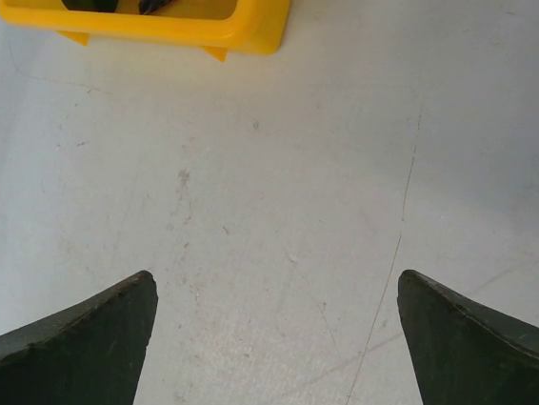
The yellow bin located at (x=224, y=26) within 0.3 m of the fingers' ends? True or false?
True.
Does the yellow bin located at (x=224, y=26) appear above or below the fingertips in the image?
Above.
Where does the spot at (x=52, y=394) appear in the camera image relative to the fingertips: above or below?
Below.
